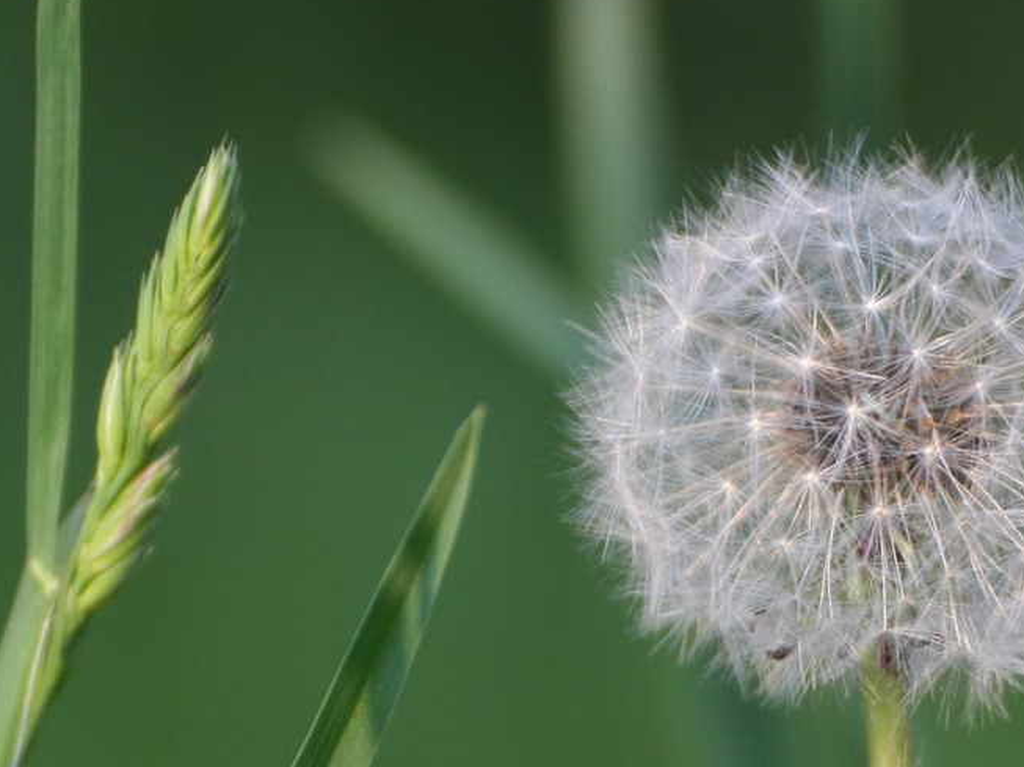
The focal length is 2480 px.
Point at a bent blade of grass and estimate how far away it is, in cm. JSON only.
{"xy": [452, 242], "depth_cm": 22.1}
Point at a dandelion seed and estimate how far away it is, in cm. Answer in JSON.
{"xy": [889, 430], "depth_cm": 16.5}
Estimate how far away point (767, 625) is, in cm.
16.2
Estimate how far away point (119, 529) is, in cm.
14.2
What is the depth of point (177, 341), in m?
0.14
